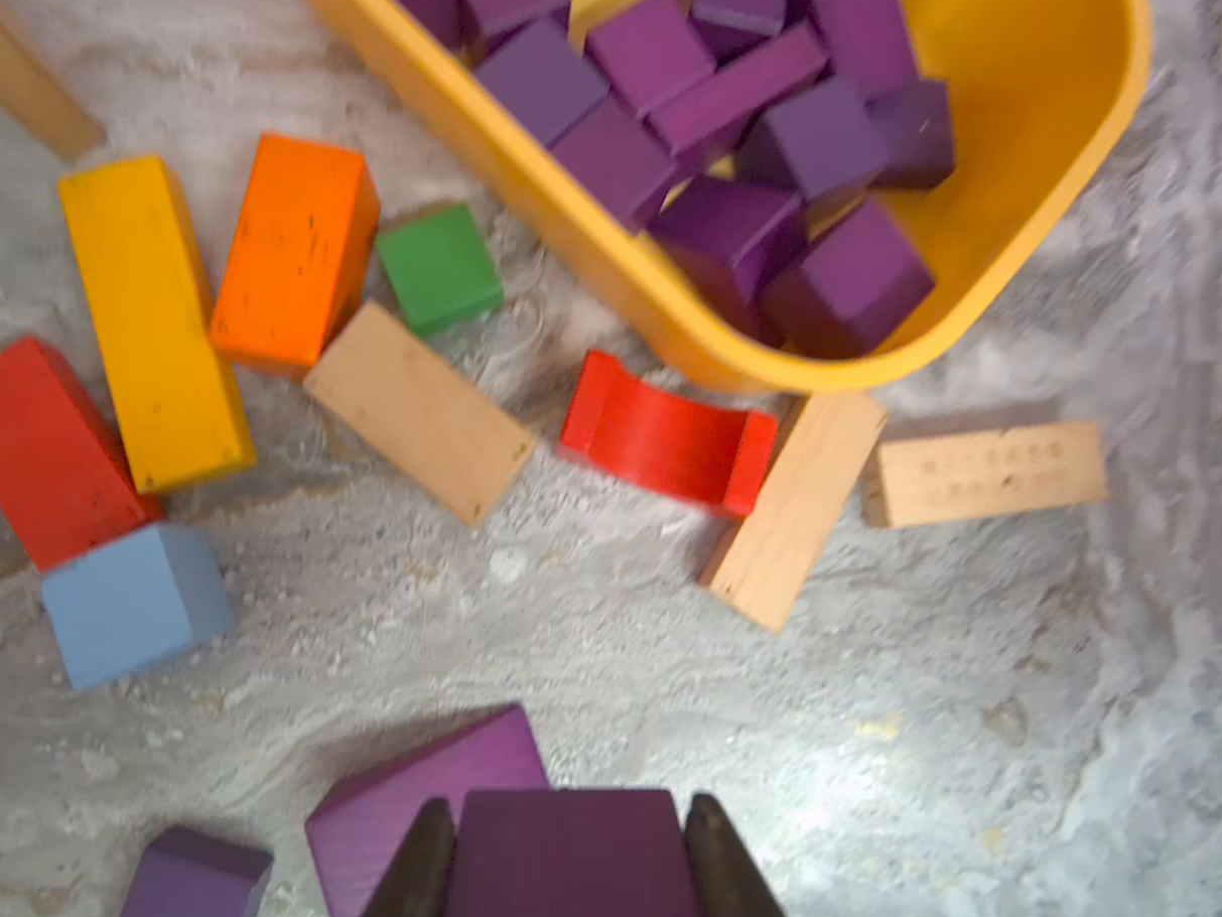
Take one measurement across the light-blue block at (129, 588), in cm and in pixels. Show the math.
Real span: about 3.0 cm
Edge pixels: (110, 542), (159, 660)
Span in the image = sqrt((159 - 110)^2 + (660 - 542)^2) = 128 px
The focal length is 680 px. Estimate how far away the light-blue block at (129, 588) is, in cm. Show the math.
Depth = focal length * real span / span in the image = 680 * 3.0 / 128 = 15.9 cm
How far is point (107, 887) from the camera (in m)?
0.19
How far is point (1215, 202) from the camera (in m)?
0.25
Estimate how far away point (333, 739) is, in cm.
19.7
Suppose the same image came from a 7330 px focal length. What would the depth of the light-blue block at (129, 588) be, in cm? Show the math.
Depth = focal length * real span / span in the image = 7330 * 3.0 / 128 = 171.8 cm
